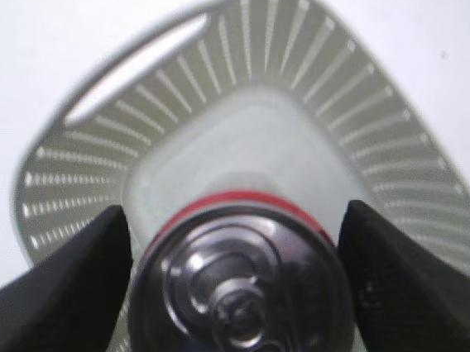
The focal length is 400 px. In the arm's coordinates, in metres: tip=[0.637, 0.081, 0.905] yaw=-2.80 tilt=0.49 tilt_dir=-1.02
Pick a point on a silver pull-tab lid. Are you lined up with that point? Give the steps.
Silver pull-tab lid: at (243, 296)
Where the gripper would land: (236, 237)
Gap right in the image ~ 0.005 m
Gap up in the image ~ -0.008 m
Image right, in the arm's axes = (cos(yaw), sin(yaw)) = (cos(-2.80), sin(-2.80)) = (-0.942, -0.335)
Image up, in the arm's axes = (-sin(yaw), cos(yaw)) = (0.335, -0.942)
Move = gap right * image right + gap up * image up = 0.005 * (-0.942, -0.335) + (-0.008) * (0.335, -0.942) = (-0.007, 0.006) m
Goal = tip + move = (0.637, 0.081) + (-0.007, 0.006) = (0.630, 0.087) m
Distance to move = sqrt((-0.007)**2 + 0.006**2) = 0.009 m
Lined up (within 0.02 m)? 0.009 < 0.02, so yes
